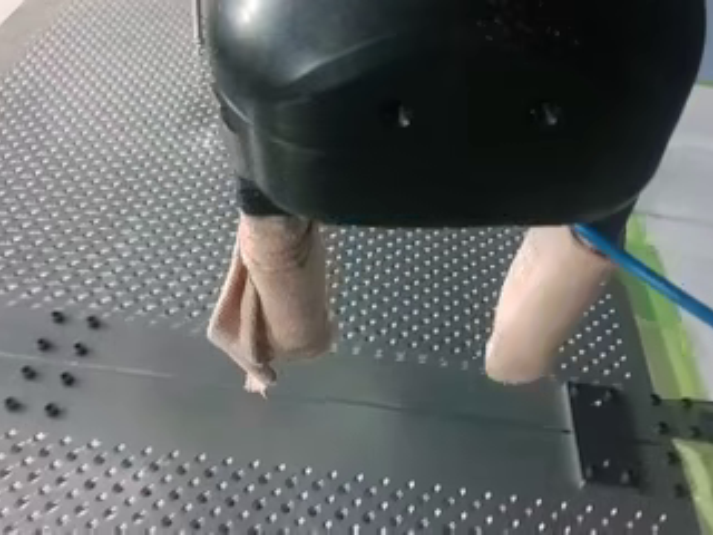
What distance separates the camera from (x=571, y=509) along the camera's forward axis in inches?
20.26

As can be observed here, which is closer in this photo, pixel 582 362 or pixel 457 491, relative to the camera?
pixel 457 491

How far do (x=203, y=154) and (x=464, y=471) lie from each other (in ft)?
1.512

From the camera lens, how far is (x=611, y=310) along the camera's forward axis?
67.3cm

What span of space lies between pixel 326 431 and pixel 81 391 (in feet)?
0.641

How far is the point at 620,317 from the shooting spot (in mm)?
669

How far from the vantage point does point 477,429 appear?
21.87 inches

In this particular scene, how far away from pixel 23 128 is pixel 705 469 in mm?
765

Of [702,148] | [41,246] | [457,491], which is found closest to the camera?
[457,491]

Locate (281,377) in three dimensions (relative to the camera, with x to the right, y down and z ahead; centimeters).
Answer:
(-6.3, 9.3, 57.0)

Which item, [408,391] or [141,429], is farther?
[408,391]

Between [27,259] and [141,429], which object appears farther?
[27,259]

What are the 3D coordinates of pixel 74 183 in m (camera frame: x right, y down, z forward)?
(-0.291, -0.086, 0.716)

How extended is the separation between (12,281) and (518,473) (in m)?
0.465

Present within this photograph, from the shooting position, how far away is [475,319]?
2.112ft

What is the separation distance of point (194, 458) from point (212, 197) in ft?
1.013

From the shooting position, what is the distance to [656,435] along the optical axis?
1.876ft

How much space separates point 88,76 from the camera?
861 mm

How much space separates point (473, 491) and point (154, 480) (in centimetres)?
23.8

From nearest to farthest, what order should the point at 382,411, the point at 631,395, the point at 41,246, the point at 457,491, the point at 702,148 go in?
the point at 457,491, the point at 382,411, the point at 631,395, the point at 41,246, the point at 702,148

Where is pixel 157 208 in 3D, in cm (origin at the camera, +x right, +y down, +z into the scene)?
(-20.4, -6.0, 70.3)

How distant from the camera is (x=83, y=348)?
56.6 centimetres

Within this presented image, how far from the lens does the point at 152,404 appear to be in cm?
53.8
